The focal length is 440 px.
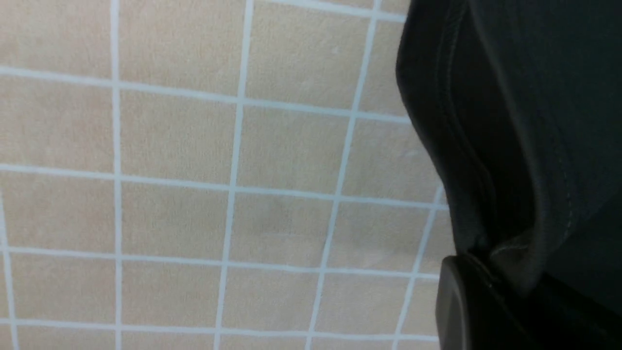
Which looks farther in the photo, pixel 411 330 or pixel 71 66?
pixel 411 330

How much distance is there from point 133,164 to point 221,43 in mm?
63

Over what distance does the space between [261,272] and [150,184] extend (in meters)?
0.067

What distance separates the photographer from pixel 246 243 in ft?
0.676

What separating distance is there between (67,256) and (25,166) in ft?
0.146

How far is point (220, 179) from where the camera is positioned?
19.2 centimetres

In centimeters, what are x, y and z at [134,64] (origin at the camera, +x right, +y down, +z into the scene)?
(-6.8, -4.5, 17.0)

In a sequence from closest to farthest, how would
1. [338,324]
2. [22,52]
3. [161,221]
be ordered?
[22,52], [161,221], [338,324]

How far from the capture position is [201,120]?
18.2 cm

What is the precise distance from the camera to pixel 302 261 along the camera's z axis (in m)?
0.213

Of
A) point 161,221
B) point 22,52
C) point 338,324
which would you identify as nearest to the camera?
point 22,52

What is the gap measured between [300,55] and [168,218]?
0.302 feet

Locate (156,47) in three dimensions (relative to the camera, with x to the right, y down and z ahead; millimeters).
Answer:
(-60, -51, 168)

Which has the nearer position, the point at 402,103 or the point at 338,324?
the point at 402,103

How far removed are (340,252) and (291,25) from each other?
107 millimetres

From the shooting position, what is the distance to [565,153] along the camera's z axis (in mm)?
119

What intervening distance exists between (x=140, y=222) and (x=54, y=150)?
0.045 meters

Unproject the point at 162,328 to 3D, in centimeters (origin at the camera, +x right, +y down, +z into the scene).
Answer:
(-7.4, 7.4, 21.8)

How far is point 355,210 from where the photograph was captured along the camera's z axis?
0.206 metres

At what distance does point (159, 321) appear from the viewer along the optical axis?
0.710 ft

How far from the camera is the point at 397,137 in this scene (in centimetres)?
19.4

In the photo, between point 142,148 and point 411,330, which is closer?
point 142,148

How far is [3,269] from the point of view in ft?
0.644
